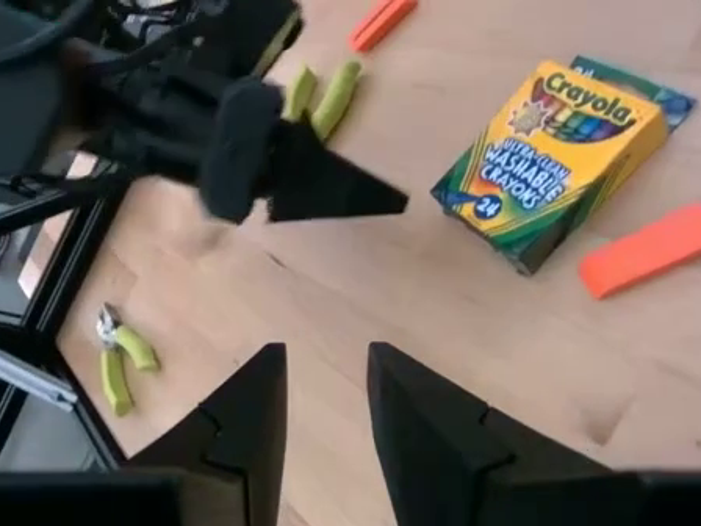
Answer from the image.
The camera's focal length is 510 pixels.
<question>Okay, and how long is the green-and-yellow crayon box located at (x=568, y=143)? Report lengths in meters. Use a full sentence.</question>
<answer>Lengthwise, the green-and-yellow crayon box located at (x=568, y=143) comes in at around 0.118 m.</answer>
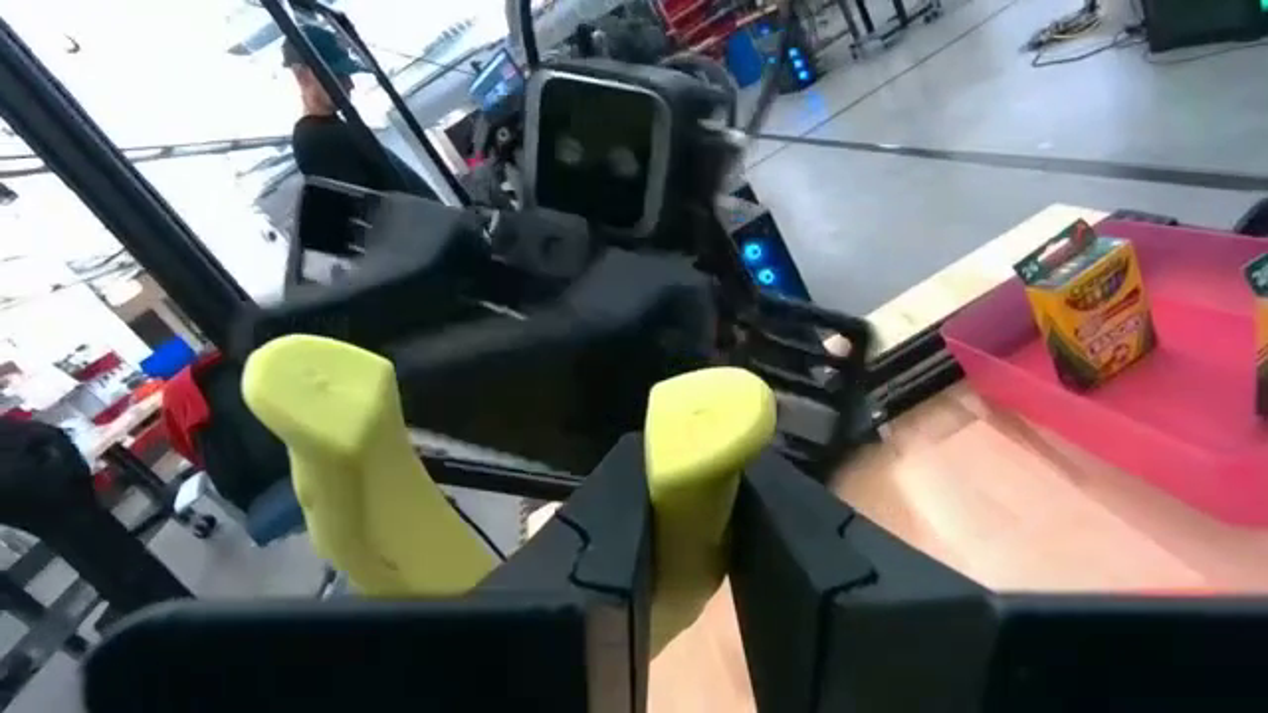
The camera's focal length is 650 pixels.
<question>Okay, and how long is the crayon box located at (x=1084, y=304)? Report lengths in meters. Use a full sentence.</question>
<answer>Lengthwise, the crayon box located at (x=1084, y=304) comes in at around 0.120 m.</answer>
